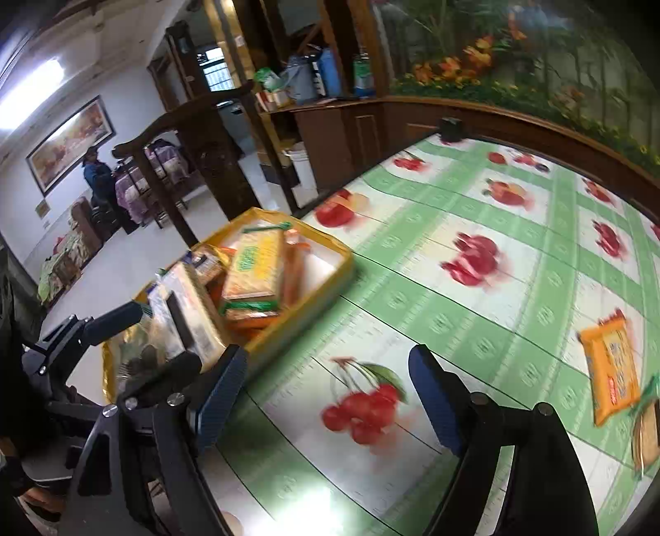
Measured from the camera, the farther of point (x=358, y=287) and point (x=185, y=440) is point (x=358, y=287).
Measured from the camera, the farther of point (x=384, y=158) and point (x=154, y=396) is point (x=384, y=158).
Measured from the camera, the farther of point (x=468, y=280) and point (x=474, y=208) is point (x=474, y=208).
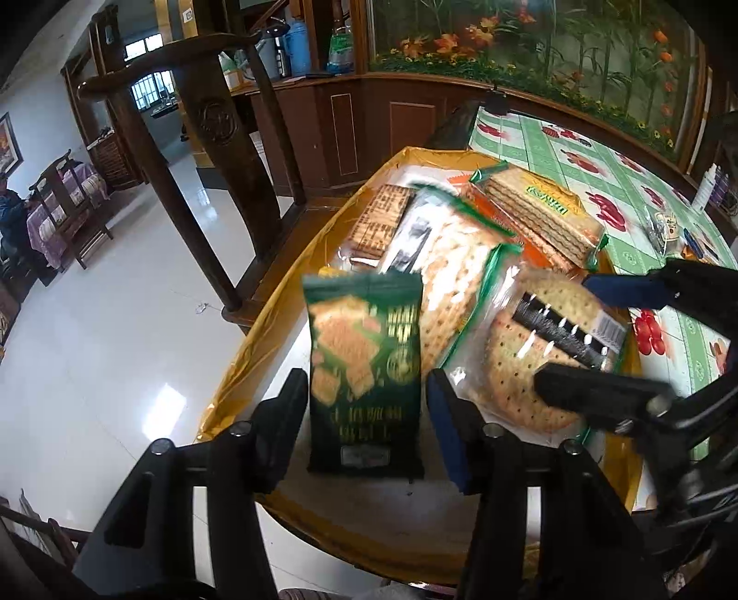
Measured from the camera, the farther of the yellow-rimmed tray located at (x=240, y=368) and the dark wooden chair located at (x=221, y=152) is the dark wooden chair.
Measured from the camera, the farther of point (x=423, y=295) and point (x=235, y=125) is point (x=235, y=125).
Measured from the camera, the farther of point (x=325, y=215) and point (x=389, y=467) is point (x=325, y=215).
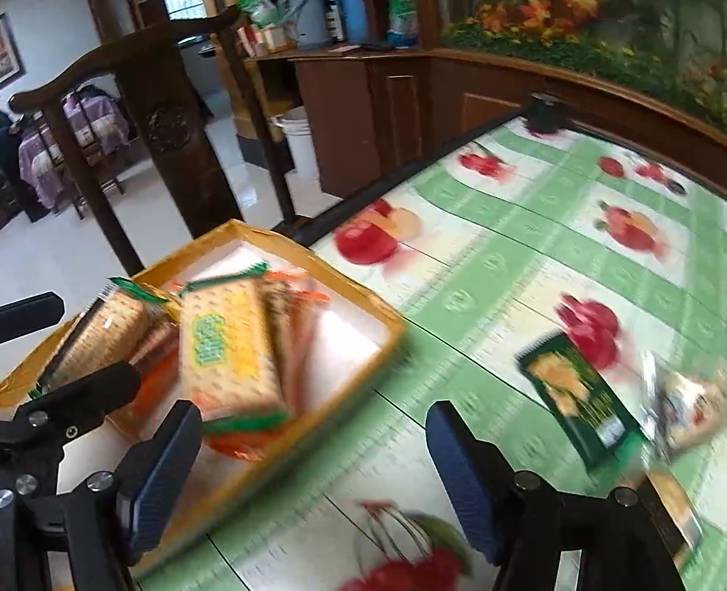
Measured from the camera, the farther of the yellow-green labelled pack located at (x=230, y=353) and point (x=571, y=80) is point (x=571, y=80).
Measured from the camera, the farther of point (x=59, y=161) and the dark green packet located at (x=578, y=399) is point (x=59, y=161).
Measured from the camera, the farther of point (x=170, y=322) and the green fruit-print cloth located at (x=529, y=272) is the green fruit-print cloth located at (x=529, y=272).
